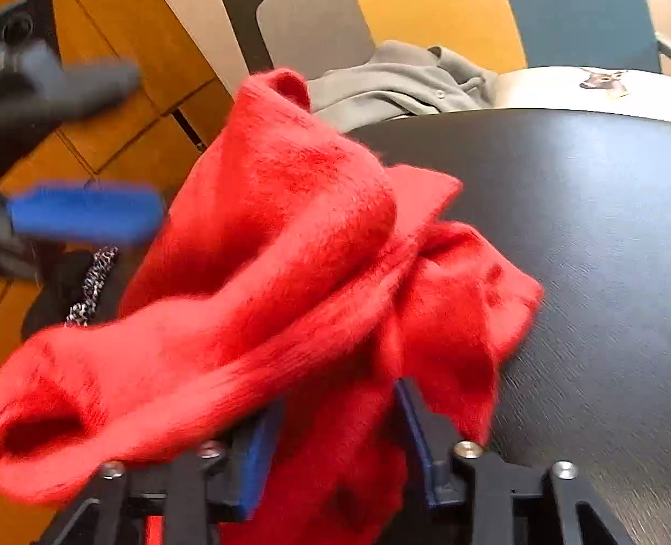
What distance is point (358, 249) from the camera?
85 millimetres

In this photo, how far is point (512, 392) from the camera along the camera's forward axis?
0.434 feet

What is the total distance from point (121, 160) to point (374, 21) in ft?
3.181

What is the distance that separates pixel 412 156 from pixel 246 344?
281mm

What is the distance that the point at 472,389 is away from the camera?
4.34 inches

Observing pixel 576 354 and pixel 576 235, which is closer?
pixel 576 354

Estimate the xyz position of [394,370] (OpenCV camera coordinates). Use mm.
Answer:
(20, 33, 108)

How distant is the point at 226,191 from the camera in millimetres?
89

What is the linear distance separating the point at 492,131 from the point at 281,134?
278 millimetres

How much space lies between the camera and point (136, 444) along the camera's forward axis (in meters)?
0.066

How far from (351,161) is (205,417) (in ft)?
0.248

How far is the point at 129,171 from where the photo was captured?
40.75 inches

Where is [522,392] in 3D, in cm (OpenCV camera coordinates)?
(8.6, 5.4, 13.0)

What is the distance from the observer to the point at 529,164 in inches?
9.08

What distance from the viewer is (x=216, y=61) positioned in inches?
50.79

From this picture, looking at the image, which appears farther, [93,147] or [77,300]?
[93,147]

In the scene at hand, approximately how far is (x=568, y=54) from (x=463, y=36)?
0.860 ft

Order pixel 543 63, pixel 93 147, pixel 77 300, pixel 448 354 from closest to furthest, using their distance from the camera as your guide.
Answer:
1. pixel 448 354
2. pixel 77 300
3. pixel 543 63
4. pixel 93 147

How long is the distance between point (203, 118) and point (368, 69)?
2.941ft

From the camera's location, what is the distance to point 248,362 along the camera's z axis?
0.082 metres

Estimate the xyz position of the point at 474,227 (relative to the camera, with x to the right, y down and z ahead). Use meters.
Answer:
(0.094, -0.032, 0.213)

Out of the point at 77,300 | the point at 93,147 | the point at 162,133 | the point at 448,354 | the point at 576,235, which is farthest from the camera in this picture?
the point at 162,133

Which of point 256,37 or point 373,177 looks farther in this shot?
point 256,37
